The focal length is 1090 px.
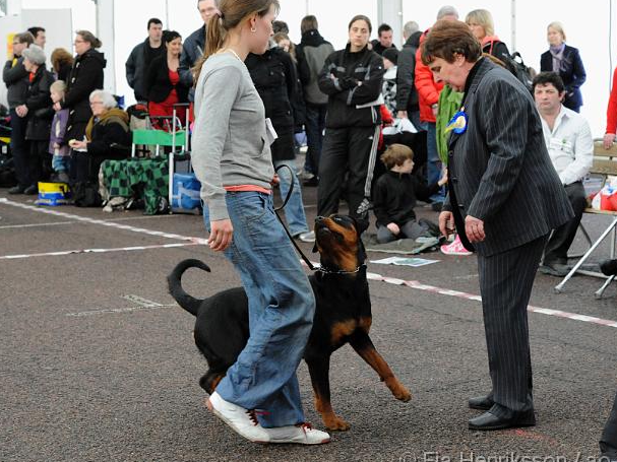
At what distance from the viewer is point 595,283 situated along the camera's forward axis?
24.9 feet

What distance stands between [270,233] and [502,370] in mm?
1136

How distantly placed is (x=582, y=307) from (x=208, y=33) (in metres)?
3.69

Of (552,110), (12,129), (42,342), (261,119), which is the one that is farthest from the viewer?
(12,129)

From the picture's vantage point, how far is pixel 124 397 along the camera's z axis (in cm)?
495

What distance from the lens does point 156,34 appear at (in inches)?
522

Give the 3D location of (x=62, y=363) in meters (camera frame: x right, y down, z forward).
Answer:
(-1.25, 0.67, 5.60)

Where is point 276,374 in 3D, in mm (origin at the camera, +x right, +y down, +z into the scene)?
(-116, 529, 4040)

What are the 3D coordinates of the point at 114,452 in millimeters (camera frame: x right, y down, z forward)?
(-743, 848, 4202)

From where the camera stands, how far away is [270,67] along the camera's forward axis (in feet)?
32.6

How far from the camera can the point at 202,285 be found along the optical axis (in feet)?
25.6

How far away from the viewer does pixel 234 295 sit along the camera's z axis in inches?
169

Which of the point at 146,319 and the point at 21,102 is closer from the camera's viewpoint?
the point at 146,319

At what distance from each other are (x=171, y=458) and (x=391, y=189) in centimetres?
578

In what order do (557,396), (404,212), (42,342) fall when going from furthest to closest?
(404,212)
(42,342)
(557,396)

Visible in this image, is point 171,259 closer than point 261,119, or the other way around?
point 261,119

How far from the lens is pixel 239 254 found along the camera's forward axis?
4027 mm

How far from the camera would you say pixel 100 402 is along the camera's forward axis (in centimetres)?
487

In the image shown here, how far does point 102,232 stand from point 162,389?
610 centimetres

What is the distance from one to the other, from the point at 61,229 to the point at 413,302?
5.24m

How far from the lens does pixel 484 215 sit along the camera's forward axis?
4245 millimetres

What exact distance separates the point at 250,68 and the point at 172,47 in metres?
2.89

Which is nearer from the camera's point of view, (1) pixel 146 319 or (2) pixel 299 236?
(1) pixel 146 319
